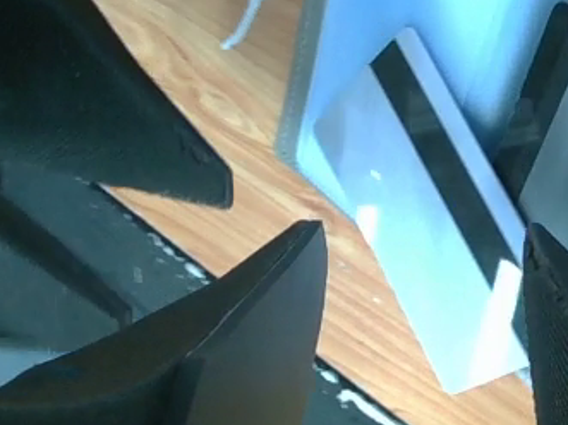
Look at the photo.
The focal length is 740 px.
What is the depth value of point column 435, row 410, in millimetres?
234 millimetres
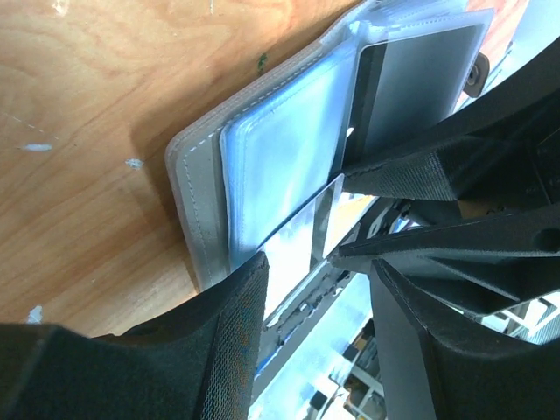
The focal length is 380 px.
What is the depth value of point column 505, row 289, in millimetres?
149 millimetres
